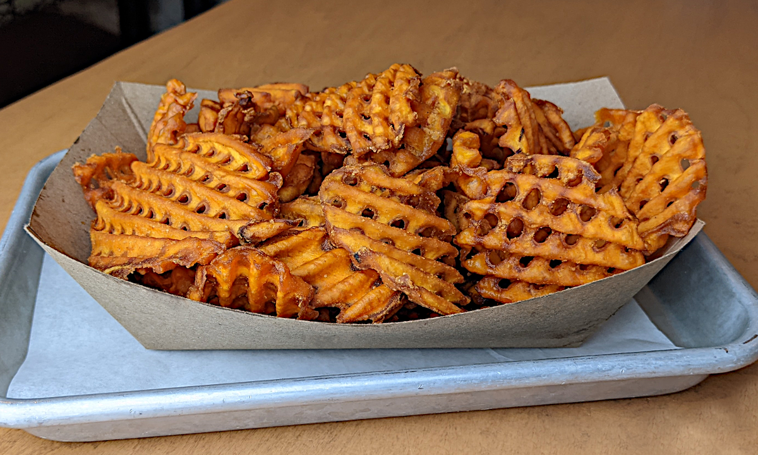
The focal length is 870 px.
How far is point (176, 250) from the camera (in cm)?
22.0
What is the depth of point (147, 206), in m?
0.238
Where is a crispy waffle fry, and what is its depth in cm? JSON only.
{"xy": [187, 193], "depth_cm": 23.6}
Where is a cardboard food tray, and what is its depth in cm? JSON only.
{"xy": [281, 333], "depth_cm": 22.6}
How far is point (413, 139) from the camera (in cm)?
24.1
